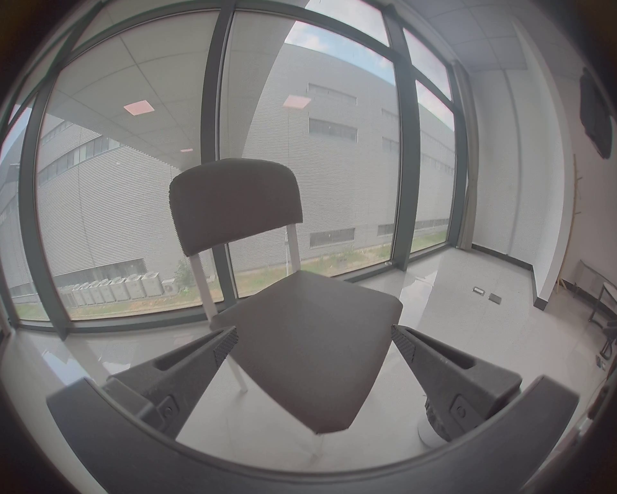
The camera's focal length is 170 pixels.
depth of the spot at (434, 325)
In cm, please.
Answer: 79.2 centimeters
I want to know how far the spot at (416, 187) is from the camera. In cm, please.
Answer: 122.0 centimeters
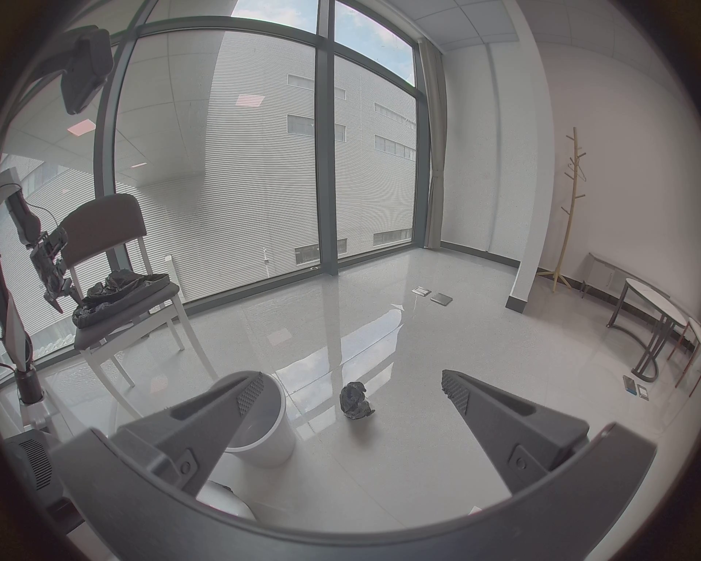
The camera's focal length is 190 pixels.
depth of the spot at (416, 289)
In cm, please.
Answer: 139.7 centimeters
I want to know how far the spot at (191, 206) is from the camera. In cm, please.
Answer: 91.4 centimeters
